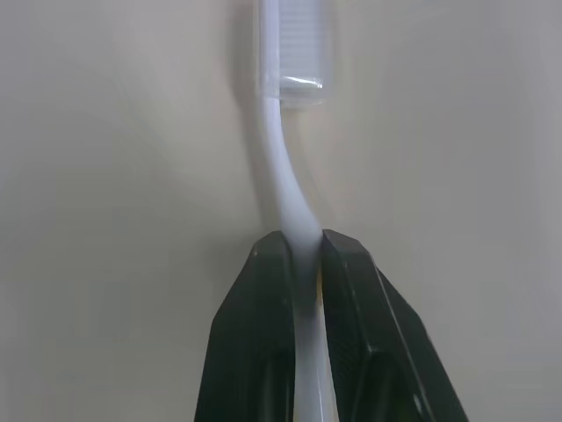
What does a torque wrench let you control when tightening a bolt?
How much torque is applied
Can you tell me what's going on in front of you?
My dark gripper fingers are closed around the handle of a white toothbrush, with its bristled head pointing away from me. Behind it is a plain, pale grey surface with a soft shadow on it. I can't see any other objects.
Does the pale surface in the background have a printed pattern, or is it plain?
It's plain
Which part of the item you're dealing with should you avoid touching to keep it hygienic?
The bristles
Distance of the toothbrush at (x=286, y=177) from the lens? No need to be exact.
Approximately 95 mm
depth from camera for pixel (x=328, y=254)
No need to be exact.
Approximately 79 mm
